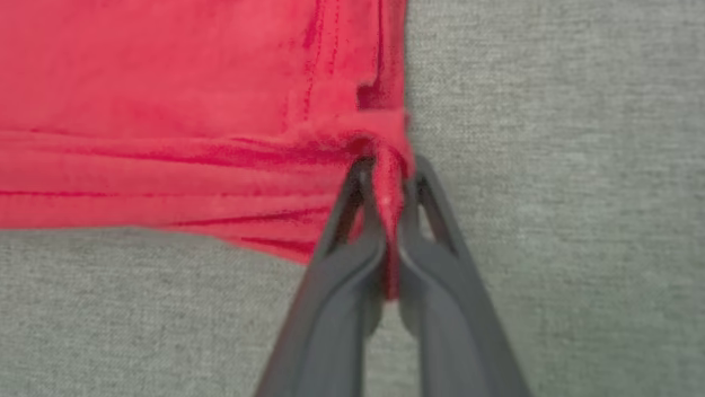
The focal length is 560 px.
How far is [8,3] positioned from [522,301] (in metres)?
0.189

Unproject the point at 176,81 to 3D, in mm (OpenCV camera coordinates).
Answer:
(-53, -35, 166)

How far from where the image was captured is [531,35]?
0.481 feet

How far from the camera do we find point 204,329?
0.156m

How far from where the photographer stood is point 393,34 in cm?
15.3

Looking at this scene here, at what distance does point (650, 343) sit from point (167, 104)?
0.472 ft

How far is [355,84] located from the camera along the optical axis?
14.9cm

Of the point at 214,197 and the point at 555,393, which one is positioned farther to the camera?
the point at 214,197

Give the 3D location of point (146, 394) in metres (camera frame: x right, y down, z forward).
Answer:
(-0.056, 0.053, 0.158)

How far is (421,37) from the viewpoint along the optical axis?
0.154 metres

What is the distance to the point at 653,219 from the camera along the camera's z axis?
133 mm

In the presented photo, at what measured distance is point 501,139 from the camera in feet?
0.472

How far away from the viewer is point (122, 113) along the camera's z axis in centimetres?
16.8

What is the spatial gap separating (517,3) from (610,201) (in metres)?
0.060

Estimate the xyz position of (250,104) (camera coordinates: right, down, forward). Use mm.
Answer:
(-29, -27, 158)

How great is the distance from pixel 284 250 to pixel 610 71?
0.100m

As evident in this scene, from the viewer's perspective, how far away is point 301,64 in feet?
0.518

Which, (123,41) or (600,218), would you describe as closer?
(600,218)

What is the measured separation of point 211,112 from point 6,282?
82 mm

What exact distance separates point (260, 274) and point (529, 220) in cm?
7.3

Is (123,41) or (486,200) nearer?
(486,200)
